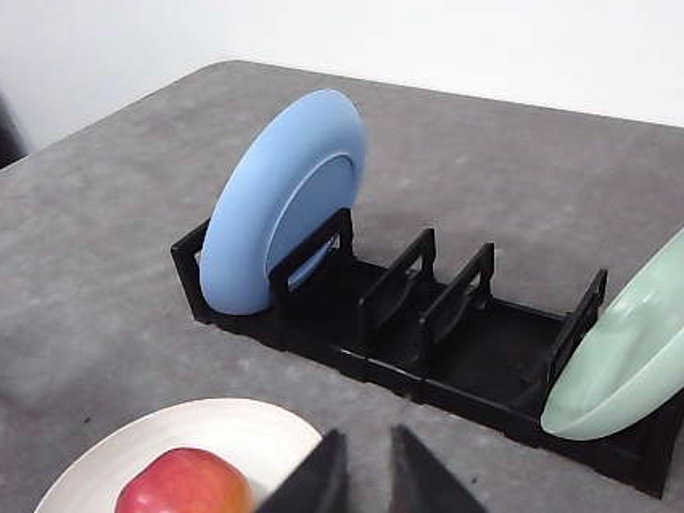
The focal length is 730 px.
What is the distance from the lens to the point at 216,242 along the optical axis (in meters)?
0.507

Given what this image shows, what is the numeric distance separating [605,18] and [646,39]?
4.9cm

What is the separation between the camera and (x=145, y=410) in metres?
0.567

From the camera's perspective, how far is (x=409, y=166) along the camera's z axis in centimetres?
82.1

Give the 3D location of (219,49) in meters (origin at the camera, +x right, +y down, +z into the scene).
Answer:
(-0.198, -0.336, 1.201)

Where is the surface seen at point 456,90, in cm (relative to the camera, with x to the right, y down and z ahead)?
(15.1, -21.9, 96.4)

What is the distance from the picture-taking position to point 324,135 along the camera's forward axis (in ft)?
1.756

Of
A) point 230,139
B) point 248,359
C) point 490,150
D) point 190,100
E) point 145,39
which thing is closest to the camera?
point 248,359

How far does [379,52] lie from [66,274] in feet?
1.697

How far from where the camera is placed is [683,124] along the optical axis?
2.629ft

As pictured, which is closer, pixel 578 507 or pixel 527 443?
pixel 578 507

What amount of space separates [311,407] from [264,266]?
0.112 meters

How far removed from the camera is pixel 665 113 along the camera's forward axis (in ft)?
2.646

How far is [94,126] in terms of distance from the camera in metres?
1.048

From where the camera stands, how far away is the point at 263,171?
0.495m

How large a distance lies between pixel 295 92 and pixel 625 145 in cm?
46.7

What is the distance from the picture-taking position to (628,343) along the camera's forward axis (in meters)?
0.500

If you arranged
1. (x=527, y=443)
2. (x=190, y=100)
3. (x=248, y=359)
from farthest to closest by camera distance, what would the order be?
(x=190, y=100), (x=248, y=359), (x=527, y=443)

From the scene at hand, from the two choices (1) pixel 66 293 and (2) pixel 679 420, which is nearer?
(2) pixel 679 420

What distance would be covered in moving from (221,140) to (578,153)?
17.44 inches

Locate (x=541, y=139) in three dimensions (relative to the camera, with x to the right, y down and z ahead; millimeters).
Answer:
(227, -134, 826)

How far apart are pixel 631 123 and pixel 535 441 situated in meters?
0.485

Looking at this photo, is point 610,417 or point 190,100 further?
point 190,100
